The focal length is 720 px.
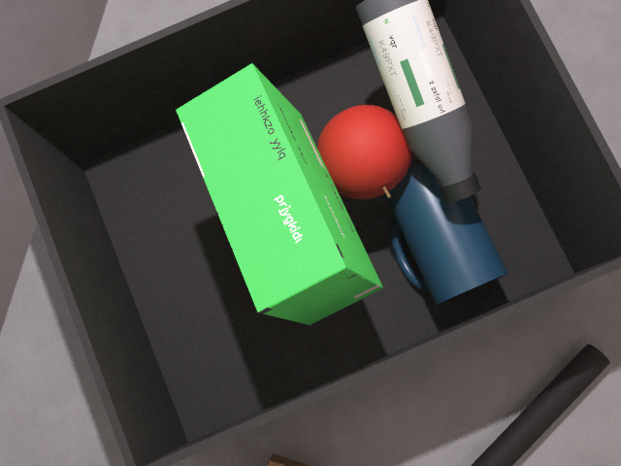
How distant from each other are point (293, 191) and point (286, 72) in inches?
10.78

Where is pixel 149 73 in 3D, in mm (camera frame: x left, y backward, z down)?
(132, -589, -132)

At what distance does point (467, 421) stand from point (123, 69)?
425mm

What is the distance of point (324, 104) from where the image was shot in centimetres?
70.5

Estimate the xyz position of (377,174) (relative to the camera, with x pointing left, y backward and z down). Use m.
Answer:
(-0.052, -0.556, -0.045)

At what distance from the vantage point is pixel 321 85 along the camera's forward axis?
709 mm

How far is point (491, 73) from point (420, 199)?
15.2cm

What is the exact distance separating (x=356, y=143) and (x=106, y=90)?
21.2cm

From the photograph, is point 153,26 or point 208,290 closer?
point 208,290

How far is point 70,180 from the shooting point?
25.12 inches

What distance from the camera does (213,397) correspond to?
660 millimetres

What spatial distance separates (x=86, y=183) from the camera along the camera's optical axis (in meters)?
0.691

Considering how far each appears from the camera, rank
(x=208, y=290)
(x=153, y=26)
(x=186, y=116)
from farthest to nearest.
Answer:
(x=153, y=26) → (x=208, y=290) → (x=186, y=116)

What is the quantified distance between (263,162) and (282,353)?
0.248 metres

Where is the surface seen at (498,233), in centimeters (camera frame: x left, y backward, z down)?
(-17.6, -67.6, 0.0)

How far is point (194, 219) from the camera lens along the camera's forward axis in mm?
691

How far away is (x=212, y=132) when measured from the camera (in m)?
0.491

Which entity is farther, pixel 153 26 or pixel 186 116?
pixel 153 26

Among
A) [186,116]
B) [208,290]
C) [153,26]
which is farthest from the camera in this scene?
[153,26]

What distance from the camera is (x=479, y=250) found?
58.5 cm

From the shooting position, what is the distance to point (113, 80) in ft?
1.884

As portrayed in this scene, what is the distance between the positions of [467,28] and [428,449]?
0.387 m

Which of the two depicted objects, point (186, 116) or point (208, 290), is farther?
point (208, 290)
